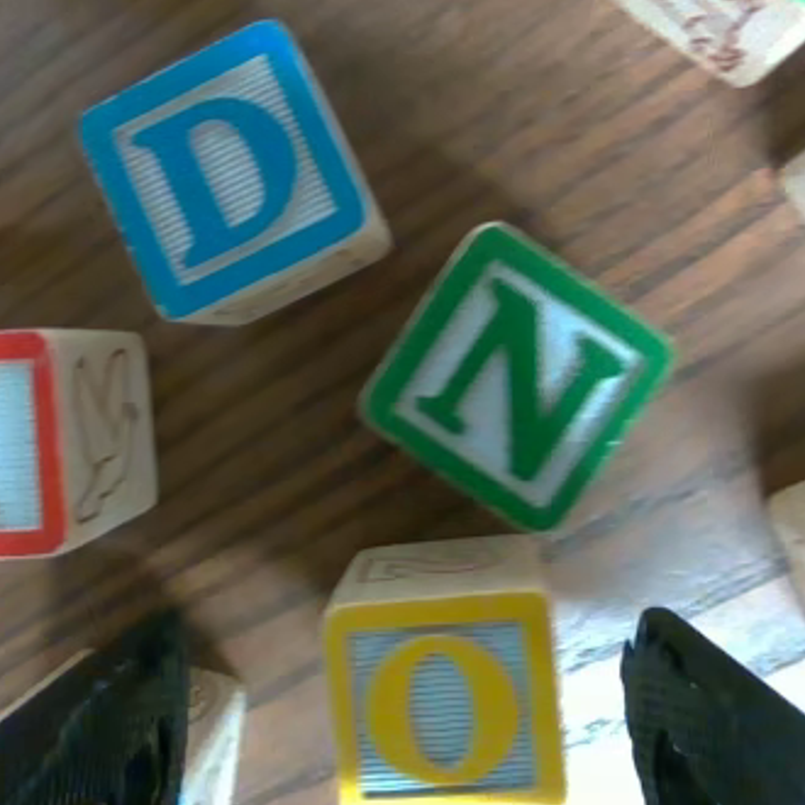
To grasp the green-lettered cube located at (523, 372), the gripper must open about 29 mm.
